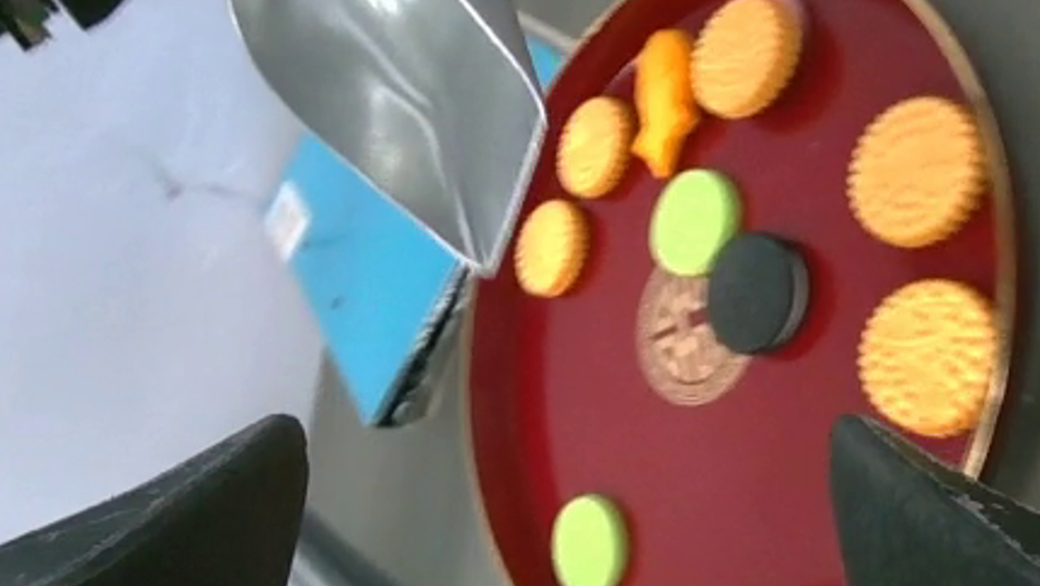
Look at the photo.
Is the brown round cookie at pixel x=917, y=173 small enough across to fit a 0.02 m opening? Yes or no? No
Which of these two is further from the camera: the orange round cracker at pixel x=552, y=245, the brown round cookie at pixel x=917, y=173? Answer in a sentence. Comparing the orange round cracker at pixel x=552, y=245 with the brown round cookie at pixel x=917, y=173, the object at greater depth is the orange round cracker.
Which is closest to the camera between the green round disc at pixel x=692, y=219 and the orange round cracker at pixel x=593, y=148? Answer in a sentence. Checking the green round disc at pixel x=692, y=219 against the orange round cracker at pixel x=593, y=148, the one with less depth is the green round disc.
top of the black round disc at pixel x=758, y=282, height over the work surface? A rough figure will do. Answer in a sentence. Measured up from the work surface, the highest point of the black round disc at pixel x=758, y=282 is at 0.02 m.
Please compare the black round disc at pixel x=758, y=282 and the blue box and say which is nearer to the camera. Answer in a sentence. From the camera's viewpoint, the closer of the black round disc at pixel x=758, y=282 and the blue box is the black round disc.
